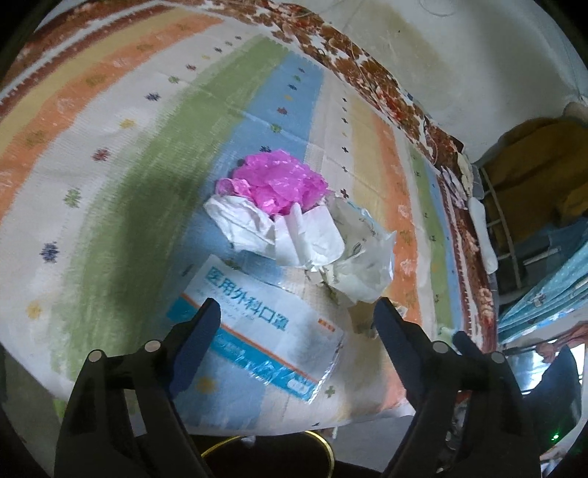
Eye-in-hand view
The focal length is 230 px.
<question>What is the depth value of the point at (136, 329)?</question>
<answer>roughly 14.9 centimetres</answer>
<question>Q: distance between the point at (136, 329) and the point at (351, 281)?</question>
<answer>roughly 22.2 centimetres</answer>
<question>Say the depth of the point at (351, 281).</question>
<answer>roughly 24.1 centimetres</answer>
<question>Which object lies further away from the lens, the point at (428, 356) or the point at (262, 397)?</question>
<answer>the point at (262, 397)</answer>
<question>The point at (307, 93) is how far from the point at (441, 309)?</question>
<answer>roughly 60.0 centimetres</answer>
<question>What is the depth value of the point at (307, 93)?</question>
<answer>roughly 42.6 centimetres</answer>
